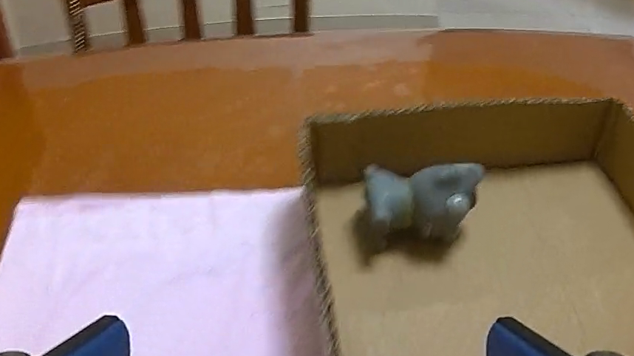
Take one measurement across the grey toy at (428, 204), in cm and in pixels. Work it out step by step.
True size ≈ 6.6 cm
Edges: (365, 206), (474, 204)
Size in the image = sqrt((474 - 365)^2 + (206 - 204)^2) = 109 px
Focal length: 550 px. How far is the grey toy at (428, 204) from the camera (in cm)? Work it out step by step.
Depth = focal length * true size / size in the image = 550 * 6.6 / 109 = 33.3 cm
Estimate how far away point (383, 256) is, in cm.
34.4
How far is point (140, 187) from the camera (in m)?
0.410
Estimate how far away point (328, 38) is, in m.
0.583
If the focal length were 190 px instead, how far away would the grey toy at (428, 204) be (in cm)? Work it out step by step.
Depth = focal length * true size / size in the image = 190 * 6.6 / 109 = 11.5 cm
